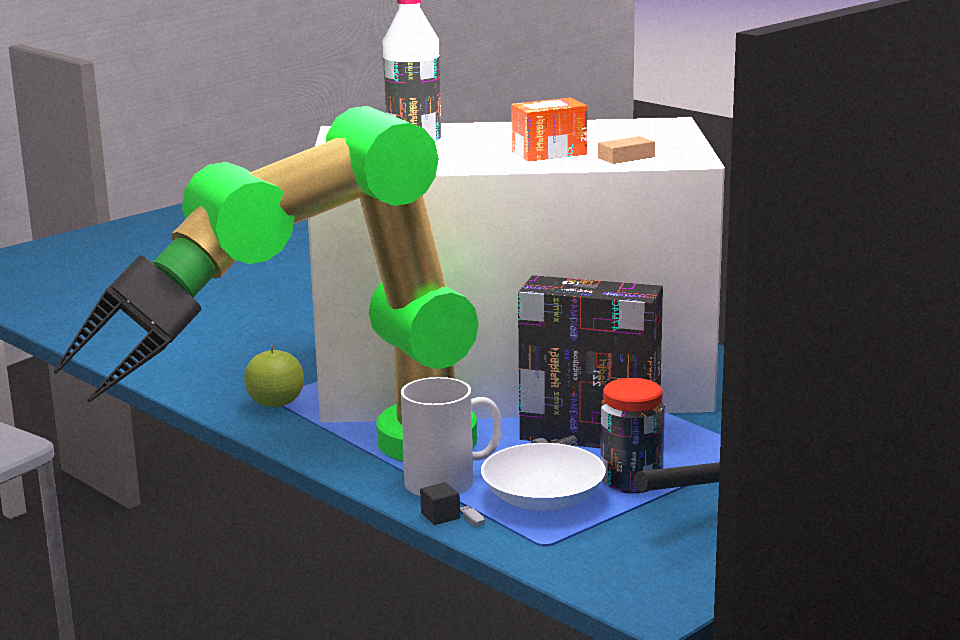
(1) Tell me if the USB stick at x=472, y=516 is nearer to the camera than 300 centimetres.
Solution: Yes.
(2) If I'm looking through this camera, how far away is the block at x=440, y=503?
Solution: Approximately 170 centimetres.
(3) Please tell me the depth of the bowl at x=543, y=475 as seen from the camera.
Solution: About 179 centimetres.
(4) Check whether point x=309, y=338 lies at a greater depth than the jar at x=631, y=431.
Solution: Yes.
(5) Is it point x=715, y=396 or point x=181, y=145 that's closer to the camera?
Solution: Should be point x=715, y=396.
